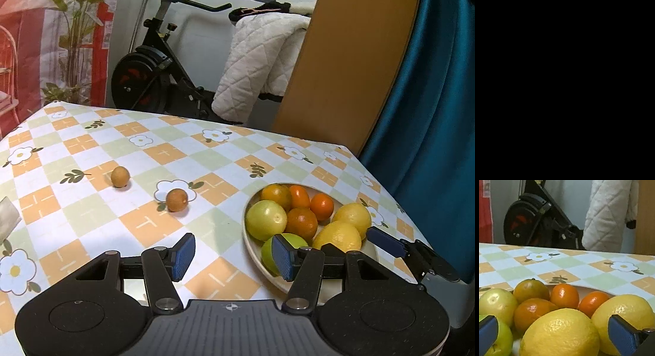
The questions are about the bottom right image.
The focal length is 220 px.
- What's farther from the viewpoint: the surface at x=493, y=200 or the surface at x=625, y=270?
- the surface at x=493, y=200
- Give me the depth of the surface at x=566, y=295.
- 10.0 inches
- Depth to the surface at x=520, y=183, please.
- 64.6 inches
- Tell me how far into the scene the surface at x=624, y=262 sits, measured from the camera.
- 17.8 inches
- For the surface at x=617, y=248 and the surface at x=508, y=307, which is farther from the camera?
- the surface at x=617, y=248
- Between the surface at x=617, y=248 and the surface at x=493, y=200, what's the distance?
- 42.1 inches
